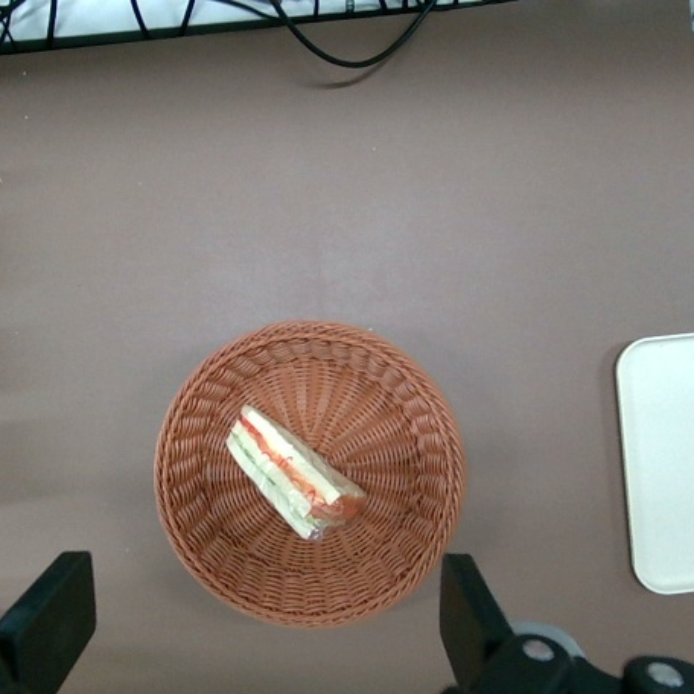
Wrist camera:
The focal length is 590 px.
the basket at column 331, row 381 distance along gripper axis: 0.43 metres
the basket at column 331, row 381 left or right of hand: Right
